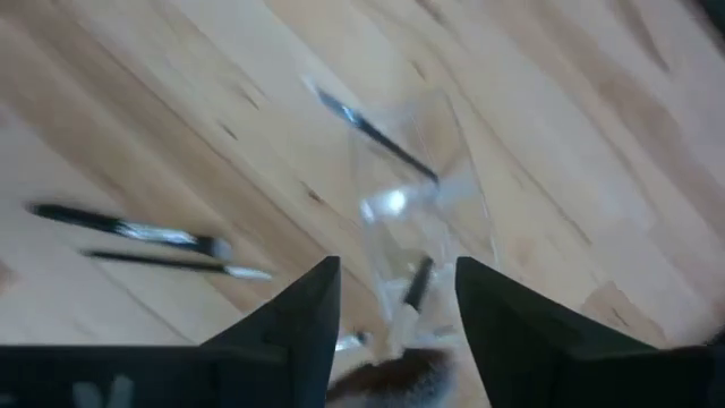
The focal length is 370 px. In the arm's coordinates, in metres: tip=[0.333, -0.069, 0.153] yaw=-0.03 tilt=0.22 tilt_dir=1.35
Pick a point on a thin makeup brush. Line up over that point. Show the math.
Thin makeup brush: at (341, 109)
Going straight down, the gripper lands at: (368, 198)
Offset right in the image ≈ -0.019 m
Offset up in the image ≈ 0.065 m
Image right, in the arm's axes = (cos(yaw), sin(yaw)) = (cos(-0.03), sin(-0.03)) = (1.000, -0.030)
Image up, in the arm's axes = (-sin(yaw), cos(yaw)) = (0.030, 1.000)
Move = offset right * image right + offset up * image up = -0.019 * (1.000, -0.030) + 0.065 * (0.030, 1.000) = (-0.017, 0.066) m
Goal = tip + move = (0.333, -0.069) + (-0.017, 0.066) = (0.316, -0.003) m
Length of the move = sqrt((-0.017)^2 + 0.066^2) = 0.068 m
Already lined up (within 0.02 m)? 0.068 >= 0.02, so no
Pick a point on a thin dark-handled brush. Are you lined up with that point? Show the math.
Thin dark-handled brush: at (210, 245)
Going straight down, the gripper lands at: (368, 198)
Offset right in the image ≈ -0.117 m
Offset up in the image ≈ -0.034 m
Image right, in the arm's axes = (cos(yaw), sin(yaw)) = (cos(-0.03), sin(-0.03)) = (1.000, -0.030)
Image up, in the arm's axes = (-sin(yaw), cos(yaw)) = (0.030, 1.000)
Move = offset right * image right + offset up * image up = -0.117 * (1.000, -0.030) + (-0.034) * (0.030, 1.000) = (-0.118, -0.030) m
Goal = tip + move = (0.333, -0.069) + (-0.118, -0.030) = (0.215, -0.099) m
Length of the move = sqrt((-0.118)^2 + (-0.030)^2) = 0.122 m
Lined up (within 0.02 m)? 0.122 >= 0.02, so no
